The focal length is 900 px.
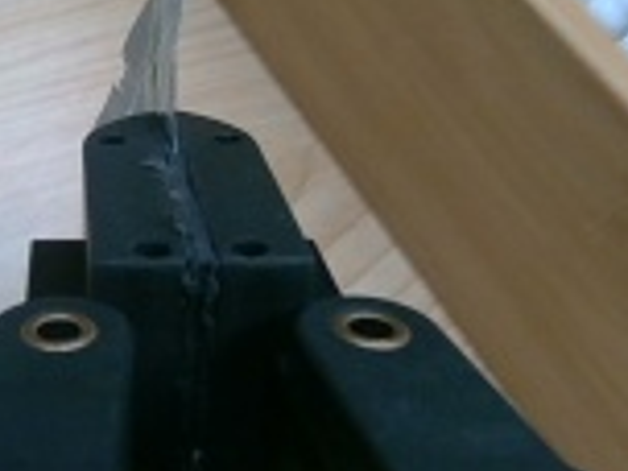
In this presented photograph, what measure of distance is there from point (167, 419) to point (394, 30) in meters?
0.158

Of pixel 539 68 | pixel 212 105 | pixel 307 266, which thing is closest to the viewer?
pixel 307 266

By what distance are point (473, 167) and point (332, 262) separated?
41mm

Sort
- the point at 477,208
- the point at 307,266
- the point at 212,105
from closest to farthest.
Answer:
the point at 307,266 → the point at 477,208 → the point at 212,105

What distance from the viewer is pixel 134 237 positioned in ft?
0.296

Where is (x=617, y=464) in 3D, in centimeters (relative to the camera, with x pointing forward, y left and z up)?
(22.0, -6.5, -5.1)

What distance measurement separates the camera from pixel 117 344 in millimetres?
74

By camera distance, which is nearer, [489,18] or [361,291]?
[489,18]

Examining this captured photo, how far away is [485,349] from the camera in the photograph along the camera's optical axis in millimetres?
237

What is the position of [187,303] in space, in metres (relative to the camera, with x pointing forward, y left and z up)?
(0.086, 0.012, -0.007)

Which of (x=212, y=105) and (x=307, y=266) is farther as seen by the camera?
(x=212, y=105)

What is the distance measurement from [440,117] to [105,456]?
17.5 cm

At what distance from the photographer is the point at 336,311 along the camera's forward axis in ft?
0.276

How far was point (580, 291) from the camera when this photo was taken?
0.213m

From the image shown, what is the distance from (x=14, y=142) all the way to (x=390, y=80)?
0.095 meters

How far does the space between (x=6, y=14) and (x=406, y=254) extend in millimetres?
125

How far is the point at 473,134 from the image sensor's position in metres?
0.220

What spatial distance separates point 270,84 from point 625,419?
0.123 m

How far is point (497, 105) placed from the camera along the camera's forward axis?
0.699ft

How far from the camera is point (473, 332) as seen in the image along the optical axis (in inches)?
9.39

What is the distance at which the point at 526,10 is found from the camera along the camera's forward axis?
201 millimetres

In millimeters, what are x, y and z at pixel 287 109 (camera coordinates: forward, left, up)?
(258, 9, 36)

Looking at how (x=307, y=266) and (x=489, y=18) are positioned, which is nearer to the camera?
(x=307, y=266)
